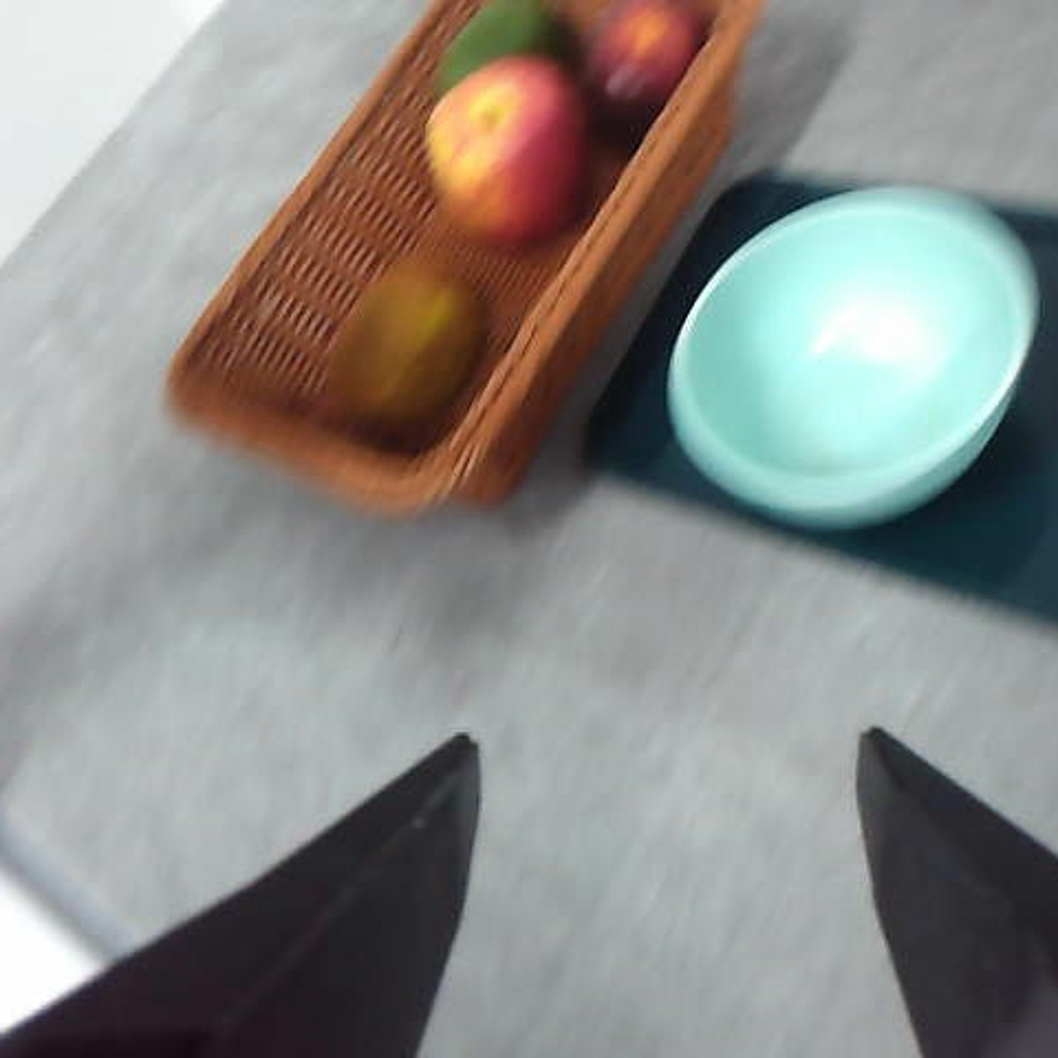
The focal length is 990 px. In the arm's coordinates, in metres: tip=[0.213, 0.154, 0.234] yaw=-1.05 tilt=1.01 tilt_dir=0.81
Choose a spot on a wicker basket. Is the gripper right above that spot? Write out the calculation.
Wicker basket: at (583, 331)
Going straight down, the gripper lands at: (960, 1001)
Error right in the image ≈ -0.112 m
Error up in the image ≈ 0.261 m
Image right, in the arm's axes = (cos(yaw), sin(yaw)) = (cos(-1.05), sin(-1.05)) = (0.498, -0.867)
Image up, in the arm's axes = (-sin(yaw), cos(yaw)) = (0.867, 0.498)
Move = error right × image right + error up × image up = -0.112 × (0.498, -0.867) + 0.261 × (0.867, 0.498) = (0.171, 0.227) m
Target = tip + move = (0.213, 0.154) + (0.171, 0.227) = (0.384, 0.381) m
Length of the move = √(0.171² + 0.227²) = 0.284 m
Lined up (within 0.02 m)? 0.284 ≥ 0.02, so no
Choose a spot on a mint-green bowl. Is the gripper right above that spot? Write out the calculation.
Mint-green bowl: at (854, 355)
Going straight down, the gripper lands at: (960, 1001)
Error right in the image ≈ -0.001 m
Error up in the image ≈ 0.227 m
Image right, in the arm's axes = (cos(yaw), sin(yaw)) = (cos(-1.05), sin(-1.05)) = (0.498, -0.867)
Image up, in the arm's axes = (-sin(yaw), cos(yaw)) = (0.867, 0.498)
Move = error right × image right + error up × image up = -0.001 × (0.498, -0.867) + 0.227 × (0.867, 0.498) = (0.196, 0.114) m
Target = tip + move = (0.213, 0.154) + (0.196, 0.114) = (0.409, 0.268) m
Length of the move = √(0.196² + 0.114²) = 0.227 m
Lined up (within 0.02 m)? 0.227 ≥ 0.02, so no
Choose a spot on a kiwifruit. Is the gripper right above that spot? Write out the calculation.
Kiwifruit: at (408, 340)
Going straight down, the gripper lands at: (960, 1001)
Error right in the image ≈ -0.182 m
Error up in the image ≈ 0.259 m
Image right, in the arm's axes = (cos(yaw), sin(yaw)) = (cos(-1.05), sin(-1.05)) = (0.498, -0.867)
Image up, in the arm's axes = (-sin(yaw), cos(yaw)) = (0.867, 0.498)
Move = error right × image right + error up × image up = -0.182 × (0.498, -0.867) + 0.259 × (0.867, 0.498) = (0.134, 0.287) m
Target = tip + move = (0.213, 0.154) + (0.134, 0.287) = (0.347, 0.441) m
Length of the move = √(0.134² + 0.287²) = 0.317 m
Lined up (within 0.02 m)? 0.317 ≥ 0.02, so no
